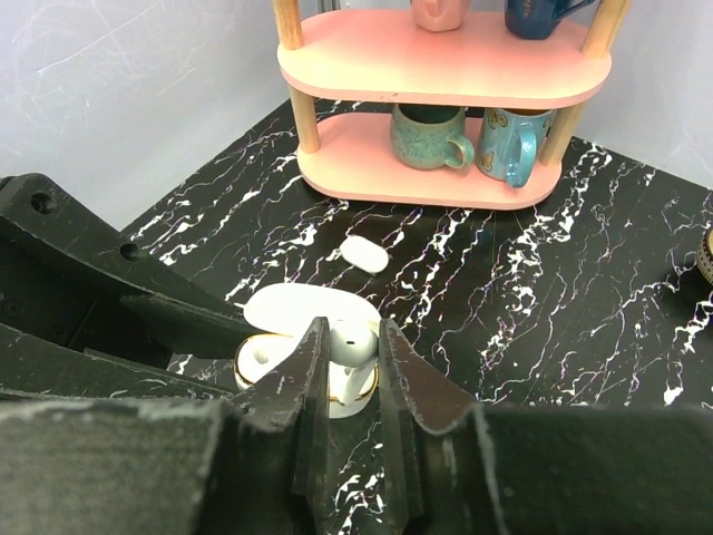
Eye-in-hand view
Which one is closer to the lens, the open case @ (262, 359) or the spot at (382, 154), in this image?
The open case @ (262, 359), I think.
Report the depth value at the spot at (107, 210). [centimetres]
65.0 centimetres or so.
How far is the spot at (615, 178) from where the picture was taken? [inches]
Depth: 25.8 inches.
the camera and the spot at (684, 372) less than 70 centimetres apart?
yes
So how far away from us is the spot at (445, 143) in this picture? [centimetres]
Roughly 58.4 centimetres from the viewpoint.
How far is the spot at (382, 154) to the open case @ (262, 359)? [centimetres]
55.0 centimetres
